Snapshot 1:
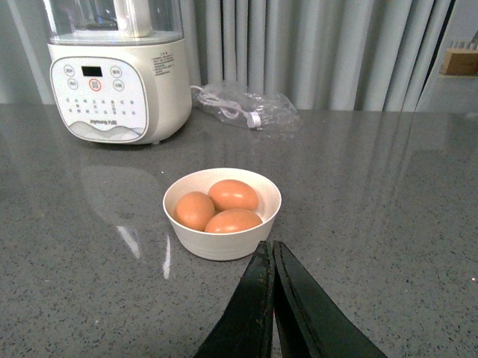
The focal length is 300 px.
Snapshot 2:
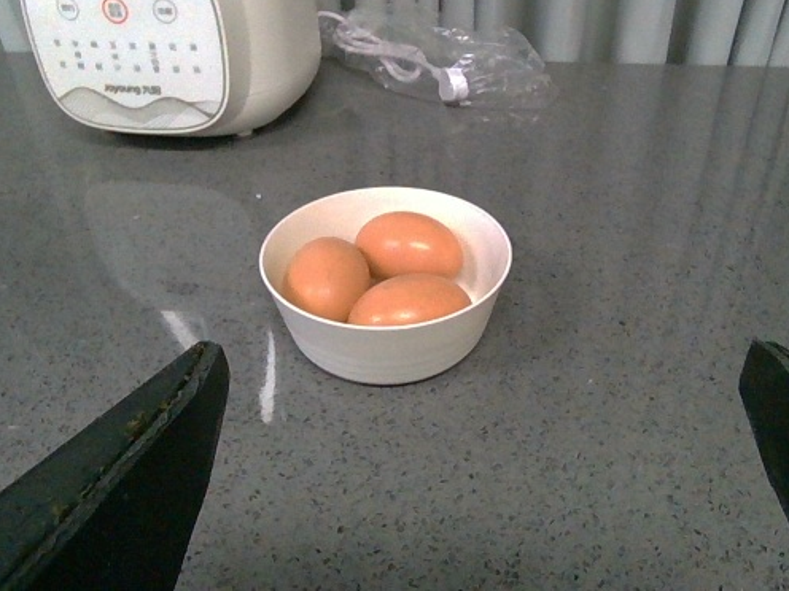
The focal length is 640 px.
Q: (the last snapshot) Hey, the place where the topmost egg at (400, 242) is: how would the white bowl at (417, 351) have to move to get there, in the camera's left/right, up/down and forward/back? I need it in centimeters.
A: 0.9 centimetres to the left, 4.4 centimetres up, 5.4 centimetres forward
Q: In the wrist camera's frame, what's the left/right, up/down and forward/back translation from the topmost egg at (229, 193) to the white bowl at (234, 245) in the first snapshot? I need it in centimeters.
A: 0.7 centimetres to the right, 4.5 centimetres down, 5.5 centimetres back
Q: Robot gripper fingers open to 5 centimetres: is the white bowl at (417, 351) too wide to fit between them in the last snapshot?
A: yes
